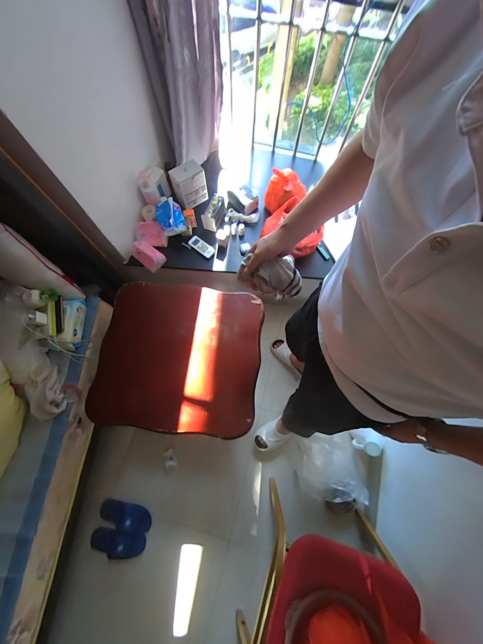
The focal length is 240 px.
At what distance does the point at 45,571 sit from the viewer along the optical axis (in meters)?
0.85

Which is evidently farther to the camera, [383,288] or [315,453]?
[315,453]

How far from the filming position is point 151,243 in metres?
1.16

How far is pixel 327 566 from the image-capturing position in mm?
748

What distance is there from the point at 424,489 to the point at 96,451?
4.579ft

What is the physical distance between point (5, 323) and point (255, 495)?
4.225ft

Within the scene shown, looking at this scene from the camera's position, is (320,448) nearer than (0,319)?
No

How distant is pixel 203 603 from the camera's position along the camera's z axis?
1050mm

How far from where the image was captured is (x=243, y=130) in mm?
1273

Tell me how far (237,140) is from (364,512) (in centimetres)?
198.0

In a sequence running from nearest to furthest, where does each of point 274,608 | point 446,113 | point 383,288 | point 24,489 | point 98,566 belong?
point 446,113 → point 383,288 → point 274,608 → point 24,489 → point 98,566

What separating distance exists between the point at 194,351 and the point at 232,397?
20.9cm

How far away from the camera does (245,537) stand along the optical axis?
1.13m

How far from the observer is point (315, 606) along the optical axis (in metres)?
0.69

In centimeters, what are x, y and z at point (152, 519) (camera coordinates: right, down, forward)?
(-41.6, 92.6, 113.0)

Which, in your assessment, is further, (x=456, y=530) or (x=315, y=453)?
(x=315, y=453)

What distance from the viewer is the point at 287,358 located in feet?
4.36

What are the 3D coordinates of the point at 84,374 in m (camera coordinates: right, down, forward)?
(-0.621, 0.207, 0.955)

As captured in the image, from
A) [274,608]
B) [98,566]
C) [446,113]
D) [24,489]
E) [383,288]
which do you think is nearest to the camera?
[446,113]

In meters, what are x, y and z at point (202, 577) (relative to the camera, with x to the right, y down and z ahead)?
(-0.173, 1.139, 1.072)

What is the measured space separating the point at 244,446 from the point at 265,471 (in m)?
0.15

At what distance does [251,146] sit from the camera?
139.4 centimetres

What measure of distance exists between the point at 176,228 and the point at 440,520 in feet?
4.75
